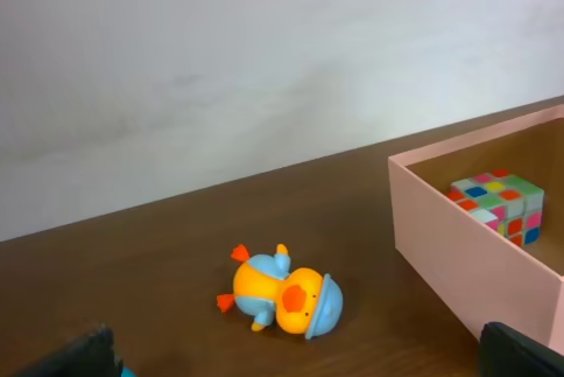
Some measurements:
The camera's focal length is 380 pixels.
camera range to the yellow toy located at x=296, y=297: 29.2 centimetres.
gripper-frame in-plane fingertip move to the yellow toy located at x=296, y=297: 0.4 centimetres left; 11.5 centimetres down.
